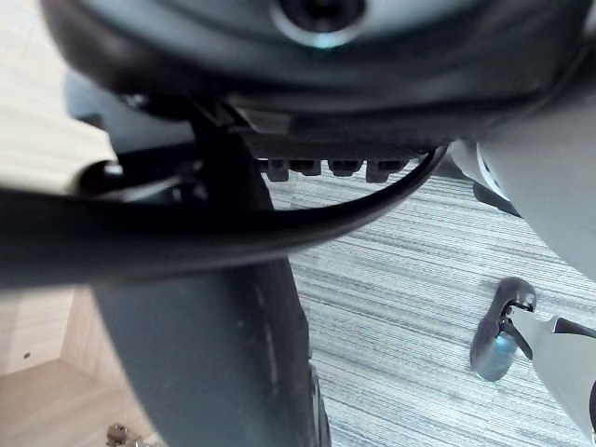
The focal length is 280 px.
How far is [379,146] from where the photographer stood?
0.076 m

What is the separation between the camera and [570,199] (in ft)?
0.273

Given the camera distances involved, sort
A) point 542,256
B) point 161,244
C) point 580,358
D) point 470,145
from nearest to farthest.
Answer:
1. point 161,244
2. point 470,145
3. point 580,358
4. point 542,256

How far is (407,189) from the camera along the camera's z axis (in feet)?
0.292

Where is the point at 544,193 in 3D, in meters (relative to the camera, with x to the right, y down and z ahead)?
(0.077, -0.012, 0.089)

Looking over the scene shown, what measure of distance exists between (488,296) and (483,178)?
0.495 metres

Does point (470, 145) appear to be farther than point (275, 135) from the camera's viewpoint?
Yes

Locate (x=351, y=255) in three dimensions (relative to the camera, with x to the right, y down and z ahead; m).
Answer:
(0.107, 0.058, 0.626)

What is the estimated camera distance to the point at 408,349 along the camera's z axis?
22.70 inches

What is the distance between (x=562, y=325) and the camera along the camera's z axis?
1.134 feet

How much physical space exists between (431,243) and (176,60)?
1.993 feet

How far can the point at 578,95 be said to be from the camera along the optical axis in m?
0.061

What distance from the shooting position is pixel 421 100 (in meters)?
0.055

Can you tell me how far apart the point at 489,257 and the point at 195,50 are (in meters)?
0.633

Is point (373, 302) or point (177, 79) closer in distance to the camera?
point (177, 79)

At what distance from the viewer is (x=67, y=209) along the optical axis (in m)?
0.036

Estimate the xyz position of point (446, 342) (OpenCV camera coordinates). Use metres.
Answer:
(0.283, 0.222, 0.558)

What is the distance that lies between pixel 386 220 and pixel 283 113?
1.922ft

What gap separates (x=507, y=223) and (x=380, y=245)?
24.0 centimetres

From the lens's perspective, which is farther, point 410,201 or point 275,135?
point 410,201

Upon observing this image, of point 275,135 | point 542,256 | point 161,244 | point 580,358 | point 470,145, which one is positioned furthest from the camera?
point 542,256

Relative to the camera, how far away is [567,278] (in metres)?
0.505

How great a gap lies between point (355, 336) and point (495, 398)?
10.85 inches
